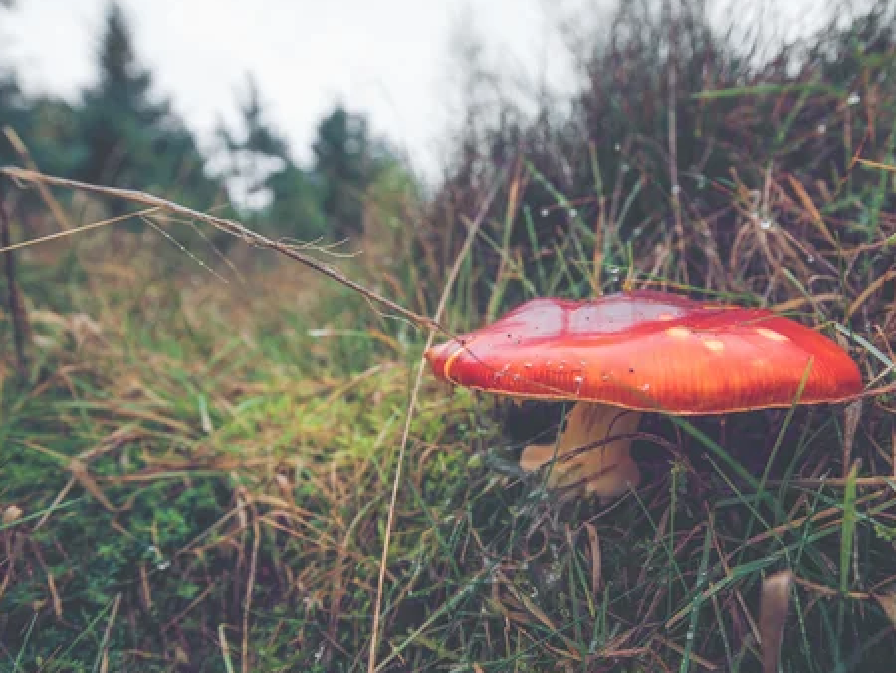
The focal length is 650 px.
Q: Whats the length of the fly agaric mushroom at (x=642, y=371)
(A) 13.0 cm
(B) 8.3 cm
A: (A) 13.0 cm
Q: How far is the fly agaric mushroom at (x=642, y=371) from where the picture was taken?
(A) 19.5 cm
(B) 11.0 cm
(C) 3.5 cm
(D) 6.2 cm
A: (A) 19.5 cm
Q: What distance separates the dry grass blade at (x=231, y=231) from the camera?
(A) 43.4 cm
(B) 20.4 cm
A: (B) 20.4 cm
